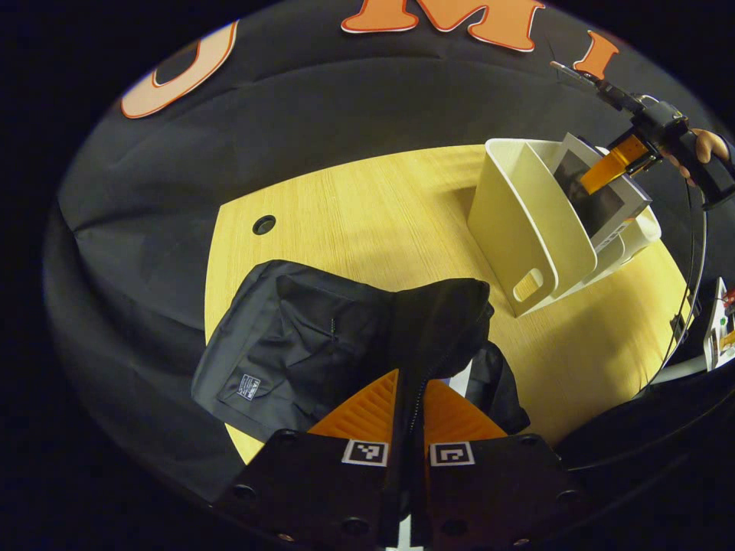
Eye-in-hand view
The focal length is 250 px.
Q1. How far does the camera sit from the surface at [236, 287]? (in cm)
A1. Approximately 43.8 cm.

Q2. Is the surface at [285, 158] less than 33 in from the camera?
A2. Yes.

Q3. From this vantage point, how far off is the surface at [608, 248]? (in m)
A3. It's about 0.246 m away.

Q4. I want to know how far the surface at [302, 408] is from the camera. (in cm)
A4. It's about 26.8 cm away.

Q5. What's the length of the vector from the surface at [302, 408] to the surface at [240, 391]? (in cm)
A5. Close to 9.0 cm.

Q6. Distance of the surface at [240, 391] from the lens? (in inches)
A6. Looks like 10.4 in.

